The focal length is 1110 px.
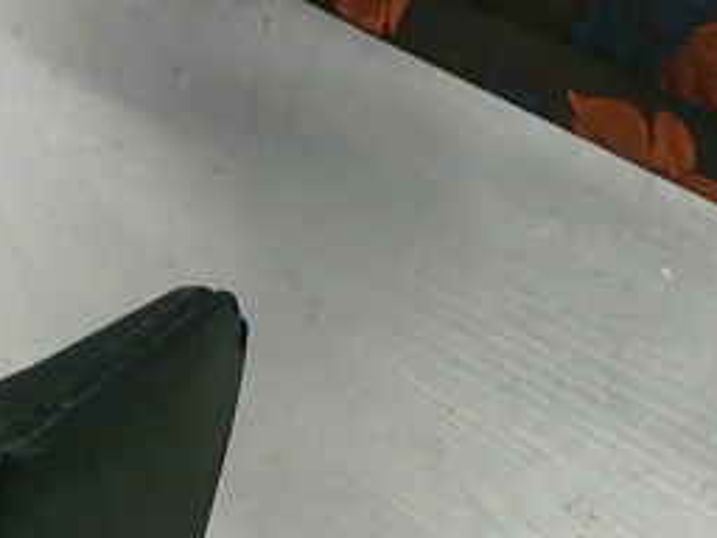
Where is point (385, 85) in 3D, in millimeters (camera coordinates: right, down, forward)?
(6, -41, 245)

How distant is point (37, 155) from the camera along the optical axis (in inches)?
12.77

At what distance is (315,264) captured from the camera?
277mm

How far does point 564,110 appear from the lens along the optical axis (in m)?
0.216

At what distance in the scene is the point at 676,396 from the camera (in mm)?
229

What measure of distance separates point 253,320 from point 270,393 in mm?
21

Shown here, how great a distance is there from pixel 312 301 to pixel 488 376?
51 millimetres

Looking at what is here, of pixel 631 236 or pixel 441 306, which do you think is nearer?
pixel 631 236

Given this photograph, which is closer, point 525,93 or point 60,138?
point 525,93

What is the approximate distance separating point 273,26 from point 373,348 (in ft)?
0.266

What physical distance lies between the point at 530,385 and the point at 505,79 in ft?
0.233

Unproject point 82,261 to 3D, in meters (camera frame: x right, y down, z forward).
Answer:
(-0.077, -0.003, 0.330)

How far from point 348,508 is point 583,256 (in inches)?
4.22

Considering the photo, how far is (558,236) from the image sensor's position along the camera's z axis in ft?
0.760

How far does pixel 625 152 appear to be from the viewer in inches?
8.32

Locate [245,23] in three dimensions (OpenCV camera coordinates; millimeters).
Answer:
(-27, -58, 262)

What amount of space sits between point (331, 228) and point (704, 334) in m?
0.093

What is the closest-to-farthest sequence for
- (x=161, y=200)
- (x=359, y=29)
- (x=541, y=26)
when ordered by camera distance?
(x=541, y=26) → (x=359, y=29) → (x=161, y=200)

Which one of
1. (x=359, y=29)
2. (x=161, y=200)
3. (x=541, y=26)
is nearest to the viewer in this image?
(x=541, y=26)

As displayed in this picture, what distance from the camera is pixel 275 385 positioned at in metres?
0.300

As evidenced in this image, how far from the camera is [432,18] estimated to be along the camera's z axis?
0.226 metres

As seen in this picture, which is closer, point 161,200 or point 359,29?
point 359,29

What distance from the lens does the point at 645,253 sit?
221mm
